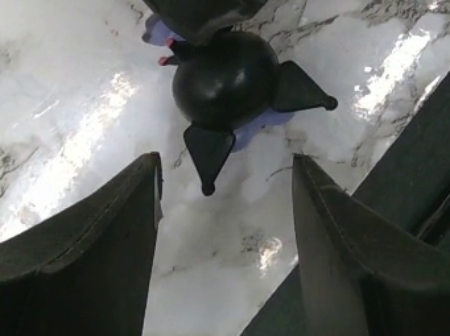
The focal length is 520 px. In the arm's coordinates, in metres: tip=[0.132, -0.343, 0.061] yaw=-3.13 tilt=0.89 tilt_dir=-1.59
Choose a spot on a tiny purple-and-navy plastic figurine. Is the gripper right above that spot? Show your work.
Tiny purple-and-navy plastic figurine: at (234, 90)
Spot straight below the gripper: (225, 159)
Offset right in the picture ≈ 0.003 m
Offset up in the picture ≈ 0.024 m
Picture right, in the arm's axes = (cos(yaw), sin(yaw)) = (cos(-3.13), sin(-3.13)) = (-1.000, -0.012)
Picture up, in the arm's axes = (-sin(yaw), cos(yaw)) = (0.012, -1.000)
Move = offset right × picture right + offset up × picture up = 0.003 × (-1.000, -0.012) + 0.024 × (0.012, -1.000) = (-0.003, -0.024) m
Target = tip + move = (0.132, -0.343) + (-0.003, -0.024) = (0.129, -0.367) m
Length of the move = √((-0.003)² + (-0.024)²) = 0.024 m
Lined up (within 0.02 m)? 0.024 ≥ 0.02, so no
